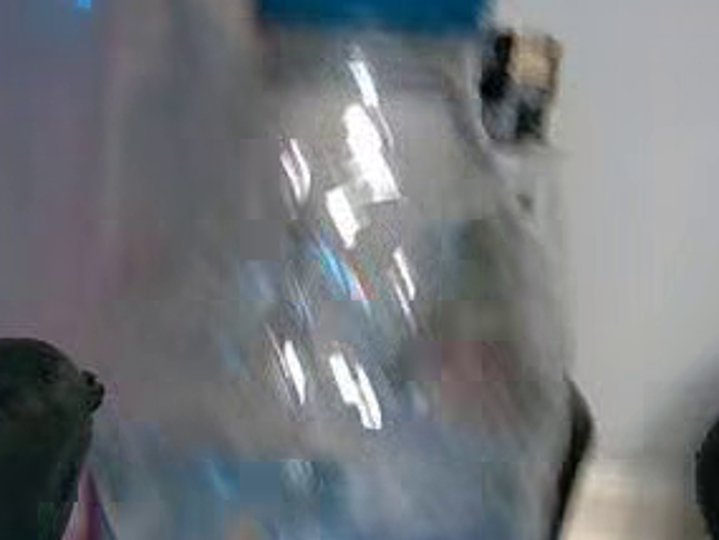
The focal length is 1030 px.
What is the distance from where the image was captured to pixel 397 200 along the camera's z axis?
11.5cm

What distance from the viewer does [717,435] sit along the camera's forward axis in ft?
0.33

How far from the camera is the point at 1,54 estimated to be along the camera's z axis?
26.2 cm

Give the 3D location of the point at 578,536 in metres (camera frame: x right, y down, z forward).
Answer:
(0.099, 0.121, 0.459)

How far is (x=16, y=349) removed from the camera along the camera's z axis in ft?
0.30

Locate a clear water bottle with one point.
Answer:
[321,493]

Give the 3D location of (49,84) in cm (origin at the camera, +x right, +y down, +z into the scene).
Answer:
(-8.2, -4.9, 26.8)

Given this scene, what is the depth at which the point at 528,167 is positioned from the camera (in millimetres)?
418

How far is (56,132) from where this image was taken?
0.888 ft

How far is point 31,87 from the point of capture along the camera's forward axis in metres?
0.27

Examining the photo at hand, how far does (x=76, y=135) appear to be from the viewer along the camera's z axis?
27.3 centimetres
